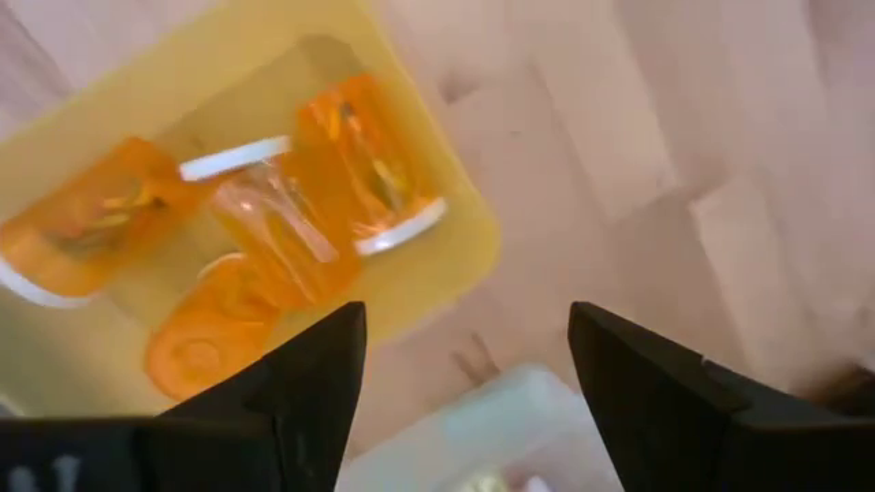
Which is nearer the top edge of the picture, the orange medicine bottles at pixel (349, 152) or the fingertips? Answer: The orange medicine bottles at pixel (349, 152) is nearer the top of the picture than the fingertips.
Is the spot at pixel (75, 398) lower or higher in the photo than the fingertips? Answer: In the photo, the spot at pixel (75, 398) appears lower than the fingertips.
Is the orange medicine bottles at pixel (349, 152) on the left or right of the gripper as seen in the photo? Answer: Looks like left.
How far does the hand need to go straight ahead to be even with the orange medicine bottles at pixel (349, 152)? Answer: 7.3 centimetres along the approach axis.
